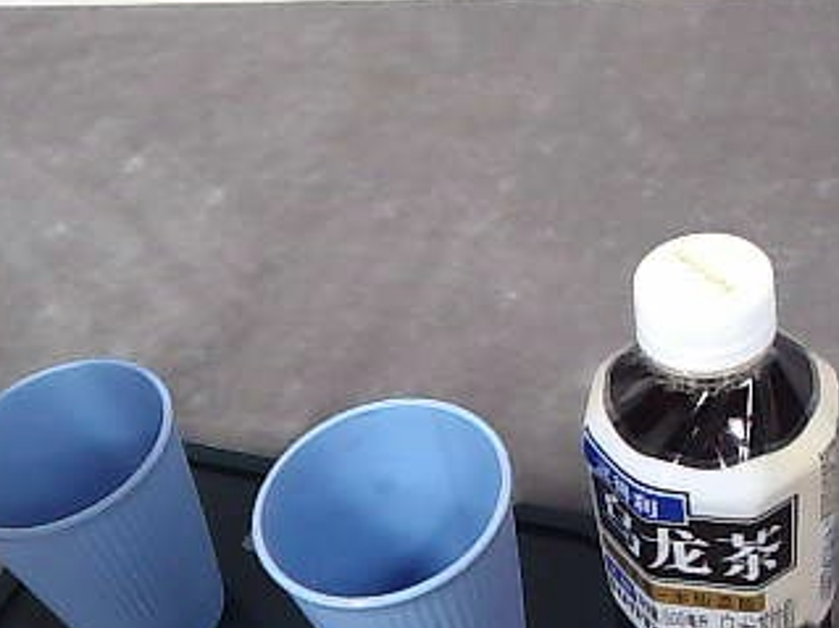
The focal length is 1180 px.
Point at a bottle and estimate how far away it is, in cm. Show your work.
Location: (714, 416)
Opposite edges: (599, 527), (833, 531)
Span in the image = √((833 - 599)² + (531 - 527)²) = 234 px
Real span ≈ 5.6 cm
Depth = focal length × real span / span in the image = 1180 × 5.6 / 234 = 28.2 cm
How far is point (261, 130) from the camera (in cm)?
73.0
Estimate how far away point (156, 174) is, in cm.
71.9
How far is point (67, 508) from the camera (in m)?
0.457
